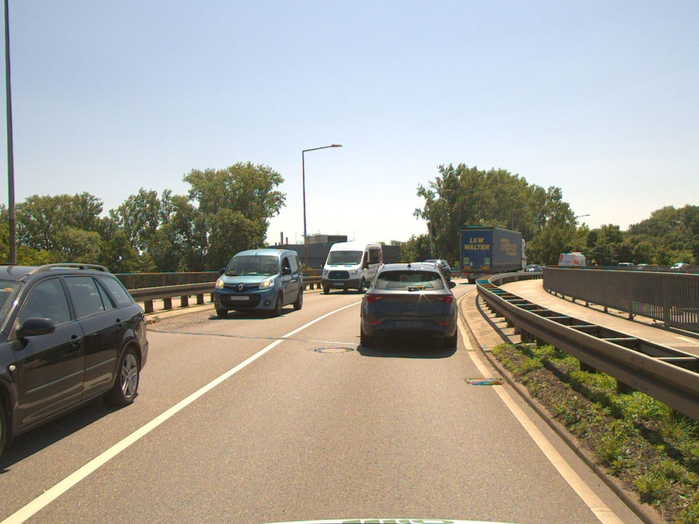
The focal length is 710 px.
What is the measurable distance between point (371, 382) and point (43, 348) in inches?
172

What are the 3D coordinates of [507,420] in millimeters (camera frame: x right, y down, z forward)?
(1552, 1478, 6892)

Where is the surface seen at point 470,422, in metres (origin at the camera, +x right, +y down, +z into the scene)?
(1.17, 1.47, 6.81)

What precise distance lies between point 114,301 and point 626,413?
18.0 ft

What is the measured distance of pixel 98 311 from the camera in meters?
6.89

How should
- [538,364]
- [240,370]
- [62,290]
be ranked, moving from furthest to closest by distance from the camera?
1. [240,370]
2. [538,364]
3. [62,290]

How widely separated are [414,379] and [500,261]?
4588cm

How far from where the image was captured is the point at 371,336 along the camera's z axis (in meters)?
11.6

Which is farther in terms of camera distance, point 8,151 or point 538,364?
point 8,151

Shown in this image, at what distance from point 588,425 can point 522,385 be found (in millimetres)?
2555

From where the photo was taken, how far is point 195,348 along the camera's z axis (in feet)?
41.1

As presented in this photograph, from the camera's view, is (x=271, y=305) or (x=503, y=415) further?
(x=271, y=305)

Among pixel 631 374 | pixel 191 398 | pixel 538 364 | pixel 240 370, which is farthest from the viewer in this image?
pixel 240 370

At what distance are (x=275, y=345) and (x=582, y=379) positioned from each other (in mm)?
6707

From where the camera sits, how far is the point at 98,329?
679cm

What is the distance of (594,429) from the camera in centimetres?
590

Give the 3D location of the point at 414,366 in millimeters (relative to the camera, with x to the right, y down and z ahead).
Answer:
(962, 1467, 10359)

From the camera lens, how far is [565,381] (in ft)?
25.6

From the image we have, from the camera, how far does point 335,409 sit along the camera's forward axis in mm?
7382

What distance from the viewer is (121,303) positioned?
773cm

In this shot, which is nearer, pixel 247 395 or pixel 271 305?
pixel 247 395

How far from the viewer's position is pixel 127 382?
7.52m

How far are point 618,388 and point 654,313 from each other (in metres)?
7.69
